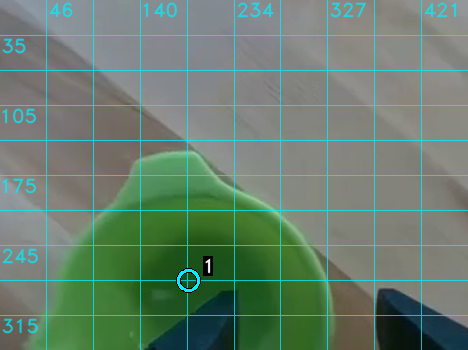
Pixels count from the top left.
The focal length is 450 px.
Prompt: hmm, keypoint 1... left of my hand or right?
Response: left

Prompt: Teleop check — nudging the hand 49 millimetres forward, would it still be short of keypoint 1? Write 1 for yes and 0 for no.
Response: 0

